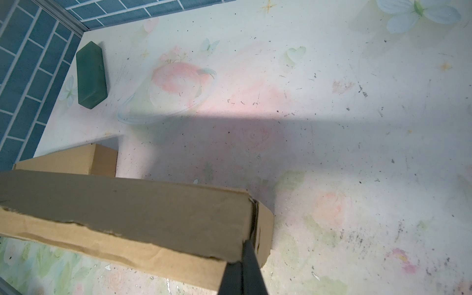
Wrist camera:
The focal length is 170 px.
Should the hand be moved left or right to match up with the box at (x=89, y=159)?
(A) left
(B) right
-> (A)
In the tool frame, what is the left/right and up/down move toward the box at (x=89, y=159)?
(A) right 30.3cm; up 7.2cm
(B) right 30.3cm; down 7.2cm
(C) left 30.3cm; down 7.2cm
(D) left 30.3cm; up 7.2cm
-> (C)
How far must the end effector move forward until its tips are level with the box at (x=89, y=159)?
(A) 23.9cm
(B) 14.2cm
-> (A)
